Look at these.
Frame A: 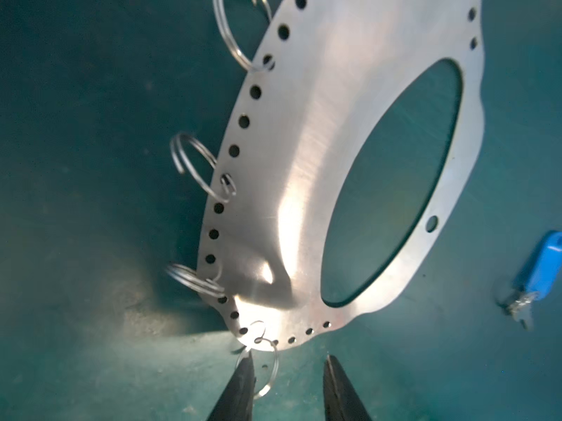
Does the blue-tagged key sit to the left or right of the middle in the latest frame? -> Right.
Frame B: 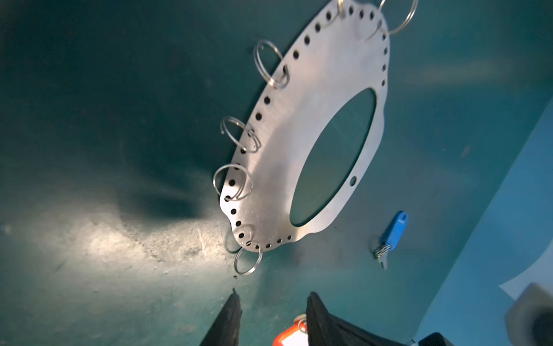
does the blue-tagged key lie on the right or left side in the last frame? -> Right.
